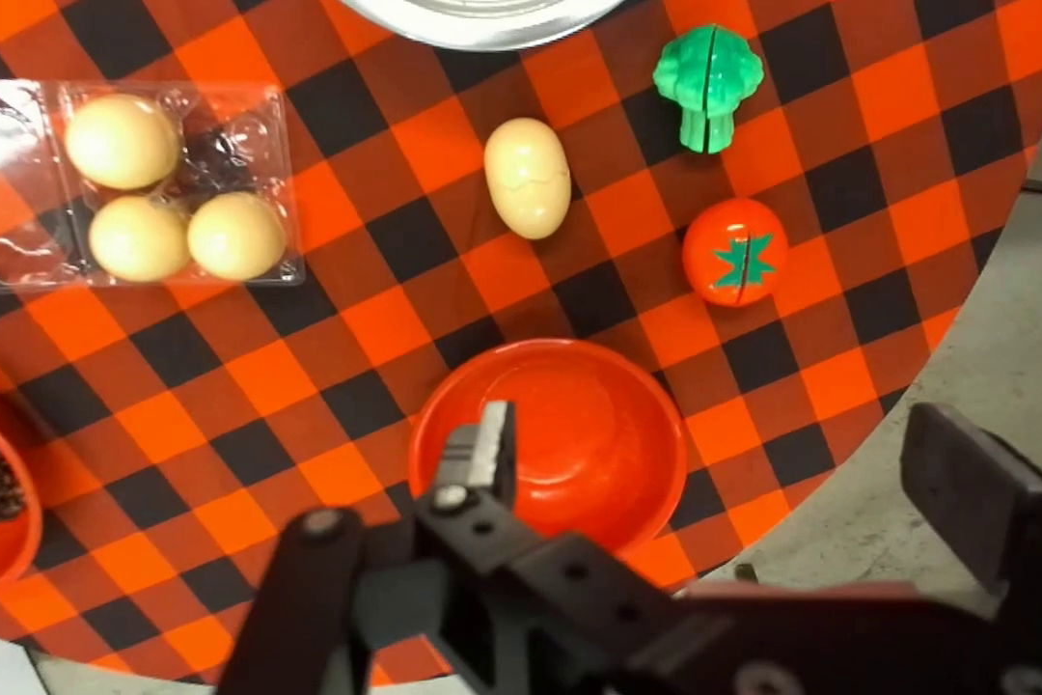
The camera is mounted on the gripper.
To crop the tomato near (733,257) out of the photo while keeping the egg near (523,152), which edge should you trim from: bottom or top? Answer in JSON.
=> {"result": "bottom"}
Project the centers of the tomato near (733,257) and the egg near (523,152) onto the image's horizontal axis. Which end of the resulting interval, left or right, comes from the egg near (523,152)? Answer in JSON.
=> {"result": "left"}
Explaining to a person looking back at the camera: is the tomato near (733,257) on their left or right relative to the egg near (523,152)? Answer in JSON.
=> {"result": "left"}
